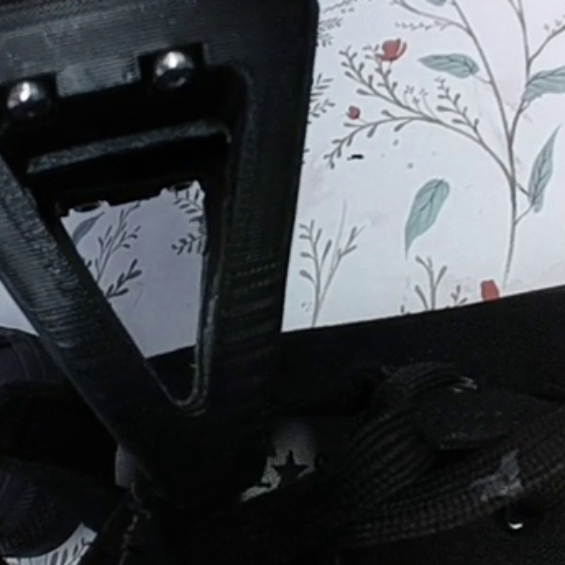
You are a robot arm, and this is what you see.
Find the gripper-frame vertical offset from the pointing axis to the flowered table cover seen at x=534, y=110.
up by 52mm

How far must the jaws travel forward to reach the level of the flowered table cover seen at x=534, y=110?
101mm

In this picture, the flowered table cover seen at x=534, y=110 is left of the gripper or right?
right

